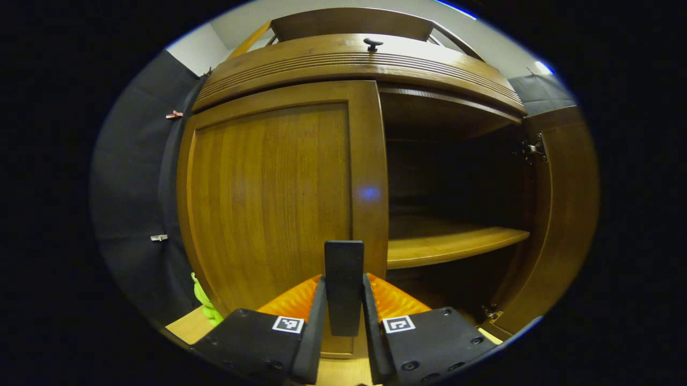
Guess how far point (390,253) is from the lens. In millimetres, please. 182 mm
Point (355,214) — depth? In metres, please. 0.163 m
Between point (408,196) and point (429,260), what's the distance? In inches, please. 15.0 in
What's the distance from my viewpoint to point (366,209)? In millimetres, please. 163 mm
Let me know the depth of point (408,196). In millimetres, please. 517 mm
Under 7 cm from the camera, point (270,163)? no
